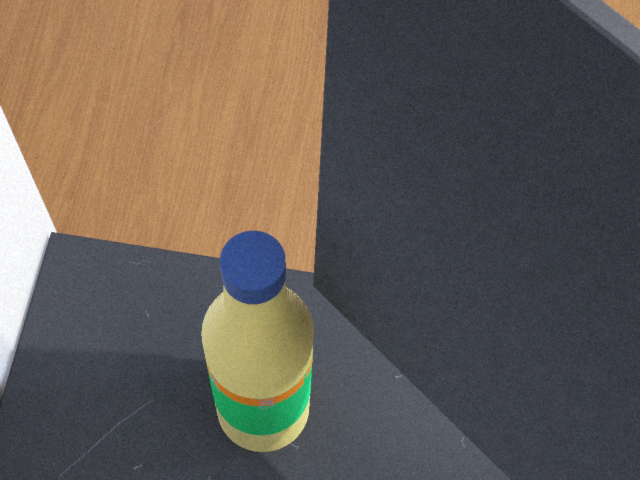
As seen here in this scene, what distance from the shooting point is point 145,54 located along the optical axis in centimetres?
154.3

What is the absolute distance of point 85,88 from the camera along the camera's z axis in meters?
1.515

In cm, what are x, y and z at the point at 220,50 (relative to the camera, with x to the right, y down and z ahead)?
(-14.4, -27.4, 154.9)

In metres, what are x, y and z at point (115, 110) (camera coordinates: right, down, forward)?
(-0.286, -0.181, 1.501)

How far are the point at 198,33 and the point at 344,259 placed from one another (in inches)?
43.62

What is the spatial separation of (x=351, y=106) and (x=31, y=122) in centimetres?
117.1

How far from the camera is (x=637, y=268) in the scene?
0.321 meters

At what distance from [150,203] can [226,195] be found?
0.102m

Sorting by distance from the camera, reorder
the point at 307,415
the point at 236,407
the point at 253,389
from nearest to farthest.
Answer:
the point at 253,389
the point at 236,407
the point at 307,415

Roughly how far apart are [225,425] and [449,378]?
20.2cm

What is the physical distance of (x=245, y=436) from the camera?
2.152ft

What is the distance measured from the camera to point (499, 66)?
307 mm

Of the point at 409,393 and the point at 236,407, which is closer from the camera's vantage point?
the point at 236,407

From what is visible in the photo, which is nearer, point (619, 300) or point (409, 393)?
point (619, 300)

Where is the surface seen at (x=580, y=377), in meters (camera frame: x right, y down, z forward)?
(0.097, 0.051, 0.399)

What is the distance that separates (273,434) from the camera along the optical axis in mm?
650

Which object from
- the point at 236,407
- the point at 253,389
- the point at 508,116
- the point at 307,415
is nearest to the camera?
the point at 508,116

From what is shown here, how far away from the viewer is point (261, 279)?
0.484 metres

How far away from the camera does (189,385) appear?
2.302 ft

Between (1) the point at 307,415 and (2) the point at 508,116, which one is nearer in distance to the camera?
(2) the point at 508,116

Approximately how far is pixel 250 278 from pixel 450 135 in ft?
0.518

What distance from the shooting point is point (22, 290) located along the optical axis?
71.6 cm

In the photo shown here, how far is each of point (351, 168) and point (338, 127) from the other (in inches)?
0.90
